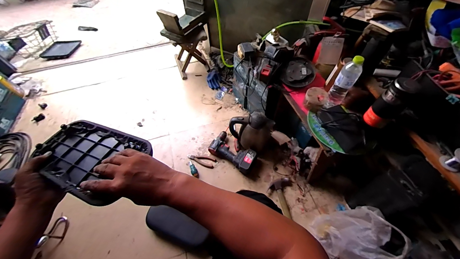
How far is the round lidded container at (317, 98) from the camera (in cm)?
81.1
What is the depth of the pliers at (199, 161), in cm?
103.2
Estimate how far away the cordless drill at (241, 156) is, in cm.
101.6
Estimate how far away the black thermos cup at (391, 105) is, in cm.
64.5
